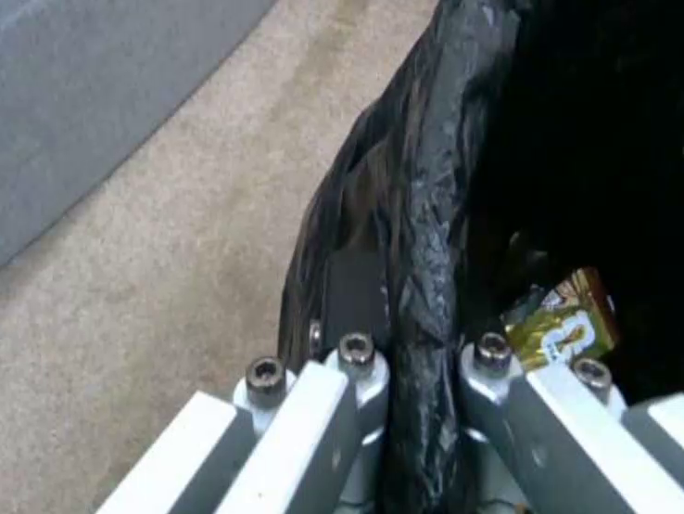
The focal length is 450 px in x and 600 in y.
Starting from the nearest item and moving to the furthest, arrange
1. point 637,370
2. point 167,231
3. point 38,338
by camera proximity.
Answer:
point 637,370
point 38,338
point 167,231

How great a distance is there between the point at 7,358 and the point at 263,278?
0.749ft

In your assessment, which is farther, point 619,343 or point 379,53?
point 379,53

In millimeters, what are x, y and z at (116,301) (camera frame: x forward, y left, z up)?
(439, 217, -31)

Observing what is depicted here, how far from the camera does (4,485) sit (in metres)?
0.359

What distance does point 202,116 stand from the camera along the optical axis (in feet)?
1.841

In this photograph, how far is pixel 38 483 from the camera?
362mm

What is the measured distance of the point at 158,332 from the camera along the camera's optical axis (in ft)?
1.411

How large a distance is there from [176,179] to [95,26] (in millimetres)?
143

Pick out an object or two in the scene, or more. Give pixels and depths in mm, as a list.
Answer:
- gold snack wrapper (563,327): 256 mm

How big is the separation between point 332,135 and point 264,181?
103mm

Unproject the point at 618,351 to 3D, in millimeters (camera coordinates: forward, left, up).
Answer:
(251, -157, -40)

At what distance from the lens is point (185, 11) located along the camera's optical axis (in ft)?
1.635

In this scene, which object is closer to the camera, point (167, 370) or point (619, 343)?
point (619, 343)

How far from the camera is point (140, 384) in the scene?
1.335 feet

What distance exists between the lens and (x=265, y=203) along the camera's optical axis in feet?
1.686

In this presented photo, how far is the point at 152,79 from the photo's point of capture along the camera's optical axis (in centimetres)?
49.6

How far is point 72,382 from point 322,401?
0.399 meters
